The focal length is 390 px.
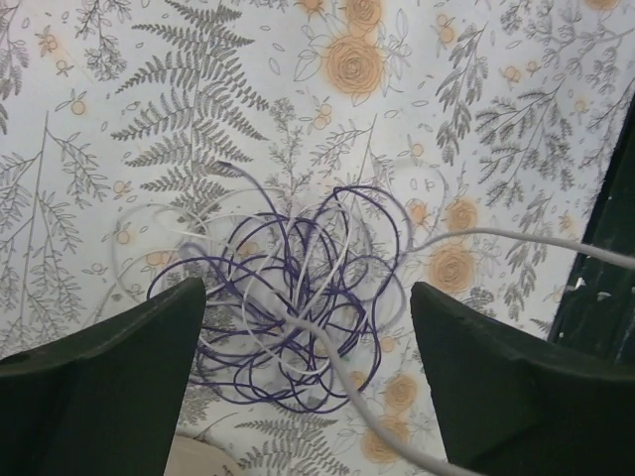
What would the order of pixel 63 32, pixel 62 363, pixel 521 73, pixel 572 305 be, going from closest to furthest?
pixel 62 363 → pixel 63 32 → pixel 521 73 → pixel 572 305

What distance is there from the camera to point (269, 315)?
28.5 cm

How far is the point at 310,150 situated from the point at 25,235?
0.198 metres

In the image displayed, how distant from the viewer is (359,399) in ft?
0.995

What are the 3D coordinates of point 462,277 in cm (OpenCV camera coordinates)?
(12.3, 2.9, 31.1)

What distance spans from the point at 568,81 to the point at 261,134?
0.831 ft

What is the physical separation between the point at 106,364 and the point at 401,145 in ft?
0.849

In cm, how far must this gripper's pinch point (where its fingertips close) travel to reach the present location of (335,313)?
15.1

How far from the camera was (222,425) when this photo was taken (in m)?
0.286

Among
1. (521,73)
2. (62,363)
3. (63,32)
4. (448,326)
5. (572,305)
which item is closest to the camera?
(62,363)

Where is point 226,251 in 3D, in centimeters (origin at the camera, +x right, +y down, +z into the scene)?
(-5.9, 0.7, 27.6)

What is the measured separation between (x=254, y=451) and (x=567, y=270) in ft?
0.971

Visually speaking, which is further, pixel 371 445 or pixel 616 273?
pixel 616 273

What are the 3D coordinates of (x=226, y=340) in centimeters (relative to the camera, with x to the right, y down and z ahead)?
(-6.0, 7.2, 28.1)

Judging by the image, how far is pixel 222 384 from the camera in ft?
0.929

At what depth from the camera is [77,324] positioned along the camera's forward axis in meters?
0.262

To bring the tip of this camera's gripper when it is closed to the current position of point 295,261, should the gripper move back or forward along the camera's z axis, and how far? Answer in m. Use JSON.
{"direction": "forward", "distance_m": 0.135}

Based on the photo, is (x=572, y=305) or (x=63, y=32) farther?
(x=572, y=305)

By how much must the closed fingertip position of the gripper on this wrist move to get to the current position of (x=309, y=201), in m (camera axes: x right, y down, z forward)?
(0.001, -0.047, 0.134)

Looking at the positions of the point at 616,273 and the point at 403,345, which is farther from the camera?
the point at 616,273

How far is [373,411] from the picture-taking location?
30.8 cm

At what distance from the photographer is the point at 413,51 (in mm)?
287

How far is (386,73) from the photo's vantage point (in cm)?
28.5

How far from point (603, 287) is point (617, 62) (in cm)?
19.0

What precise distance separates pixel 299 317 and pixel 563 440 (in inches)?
9.21

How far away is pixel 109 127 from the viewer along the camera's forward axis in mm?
255

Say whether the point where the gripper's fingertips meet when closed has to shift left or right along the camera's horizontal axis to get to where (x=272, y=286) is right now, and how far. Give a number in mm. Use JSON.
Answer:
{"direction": "left", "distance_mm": 26}
